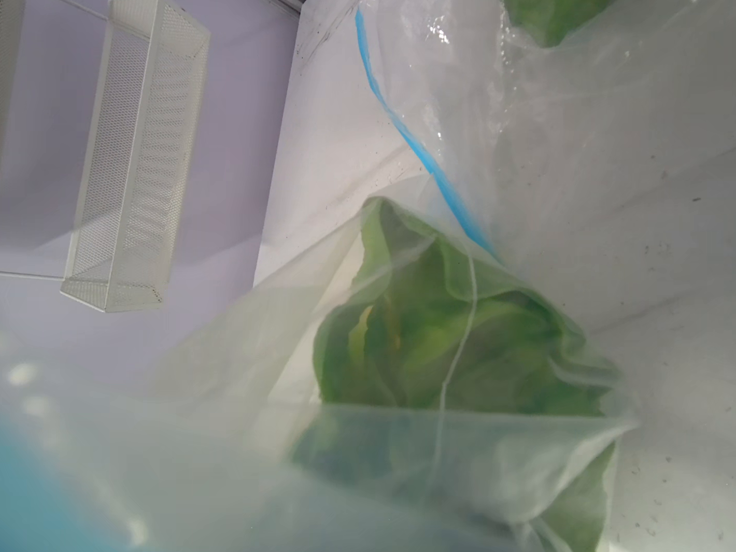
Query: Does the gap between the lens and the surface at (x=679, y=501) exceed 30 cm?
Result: nope
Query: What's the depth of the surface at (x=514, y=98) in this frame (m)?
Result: approx. 0.230 m
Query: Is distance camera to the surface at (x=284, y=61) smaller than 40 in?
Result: yep
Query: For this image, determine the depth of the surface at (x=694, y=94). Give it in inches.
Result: approx. 6.0 in
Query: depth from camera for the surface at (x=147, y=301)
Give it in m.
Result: approx. 0.443 m
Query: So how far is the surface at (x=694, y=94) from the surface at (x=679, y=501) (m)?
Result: approx. 0.170 m
